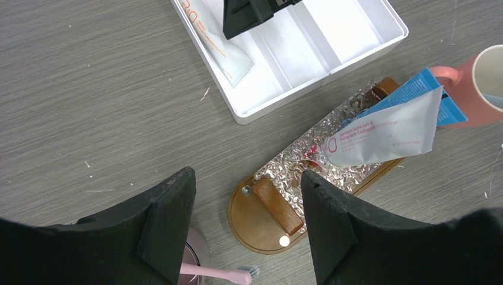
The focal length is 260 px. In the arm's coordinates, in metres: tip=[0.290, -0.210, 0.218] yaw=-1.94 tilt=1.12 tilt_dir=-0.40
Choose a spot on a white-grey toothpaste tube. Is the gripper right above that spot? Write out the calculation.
White-grey toothpaste tube: pixel (233, 60)
Where the gripper would land: (241, 192)
Gap right in the image ≈ -0.013 m
Gap up in the image ≈ 0.175 m
Image right, in the arm's axes = (cos(yaw), sin(yaw)) = (cos(-1.94), sin(-1.94)) = (-0.361, -0.933)
Image up, in the arm's axes = (-sin(yaw), cos(yaw)) = (0.933, -0.361)
Move = gap right * image right + gap up * image up = -0.013 * (-0.361, -0.933) + 0.175 * (0.933, -0.361) = (0.168, -0.051) m
New position = tip + move = (0.290, -0.210) + (0.168, -0.051) = (0.458, -0.261) m
Length of the move = sqrt(0.168^2 + (-0.051)^2) = 0.176 m
Lined up (within 0.02 m)? 0.176 >= 0.02, so no
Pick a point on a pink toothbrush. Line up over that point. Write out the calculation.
Pink toothbrush: pixel (247, 271)
Where the gripper would land: (241, 192)
Gap right in the image ≈ 0.004 m
Gap up in the image ≈ -0.067 m
Image right, in the arm's axes = (cos(yaw), sin(yaw)) = (cos(-1.94), sin(-1.94)) = (-0.361, -0.933)
Image up, in the arm's axes = (-sin(yaw), cos(yaw)) = (0.933, -0.361)
Move = gap right * image right + gap up * image up = 0.004 * (-0.361, -0.933) + (-0.067) * (0.933, -0.361) = (-0.064, 0.020) m
New position = tip + move = (0.290, -0.210) + (-0.064, 0.020) = (0.226, -0.190) m
Length of the move = sqrt((-0.064)^2 + 0.020^2) = 0.067 m
Lined up to begin with (within 0.02 m)? 0.067 >= 0.02, so no
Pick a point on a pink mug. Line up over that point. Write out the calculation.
Pink mug: pixel (472, 81)
Where the gripper would land: (241, 192)
Gap right in the image ≈ 0.250 m
Gap up in the image ≈ 0.114 m
Image right, in the arm's axes = (cos(yaw), sin(yaw)) = (cos(-1.94), sin(-1.94)) = (-0.361, -0.933)
Image up, in the arm's axes = (-sin(yaw), cos(yaw)) = (0.933, -0.361)
Move = gap right * image right + gap up * image up = 0.250 * (-0.361, -0.933) + 0.114 * (0.933, -0.361) = (0.016, -0.274) m
New position = tip + move = (0.290, -0.210) + (0.016, -0.274) = (0.306, -0.484) m
Length of the move = sqrt(0.016^2 + (-0.274)^2) = 0.274 m
Lined up to begin with (within 0.02 m)? 0.274 >= 0.02, so no
